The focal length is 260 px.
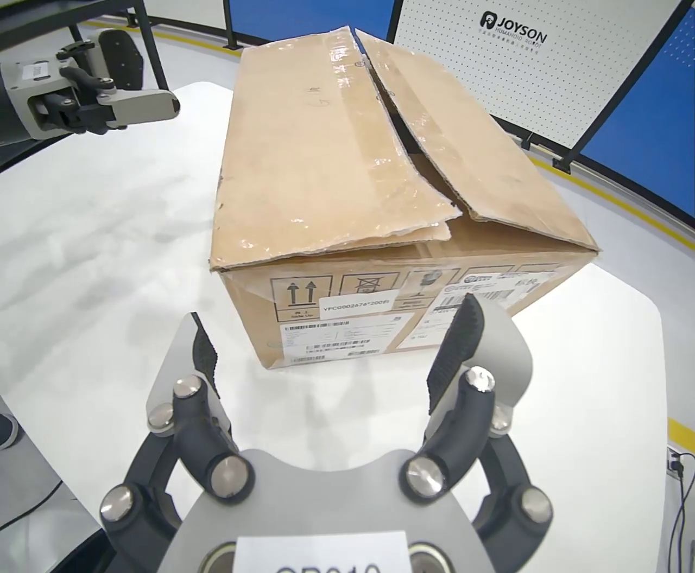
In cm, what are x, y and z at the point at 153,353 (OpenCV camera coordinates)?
(-17.9, 6.3, 25.6)

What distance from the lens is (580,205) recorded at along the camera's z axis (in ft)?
5.170

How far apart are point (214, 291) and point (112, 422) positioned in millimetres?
146

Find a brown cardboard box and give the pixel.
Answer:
[348,162]

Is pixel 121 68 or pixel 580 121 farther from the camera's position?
pixel 580 121

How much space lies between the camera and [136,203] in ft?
1.165

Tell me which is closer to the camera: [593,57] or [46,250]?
[46,250]

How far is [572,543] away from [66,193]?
71.6 centimetres

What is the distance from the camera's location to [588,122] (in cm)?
156.4

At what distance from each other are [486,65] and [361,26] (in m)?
0.936

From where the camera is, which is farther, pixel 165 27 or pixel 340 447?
pixel 165 27

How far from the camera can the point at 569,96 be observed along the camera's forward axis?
1.521m

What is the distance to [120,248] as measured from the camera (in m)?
0.314

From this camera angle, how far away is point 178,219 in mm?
350

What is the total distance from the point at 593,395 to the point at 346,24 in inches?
101.86

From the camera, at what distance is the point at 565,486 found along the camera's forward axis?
0.241 meters

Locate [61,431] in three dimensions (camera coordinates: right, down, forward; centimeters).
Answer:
(-23.4, 12.0, 21.1)

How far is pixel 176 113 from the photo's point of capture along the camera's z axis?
203mm
